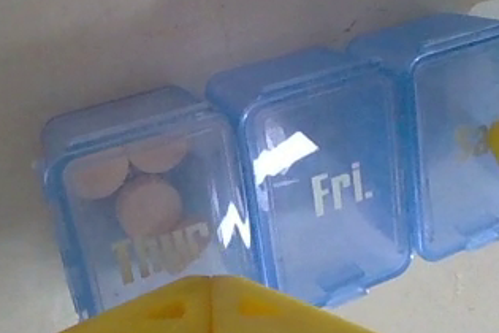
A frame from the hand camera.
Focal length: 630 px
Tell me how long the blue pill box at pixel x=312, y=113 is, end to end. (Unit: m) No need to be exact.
0.04 m.
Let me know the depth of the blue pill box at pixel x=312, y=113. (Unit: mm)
101 mm.
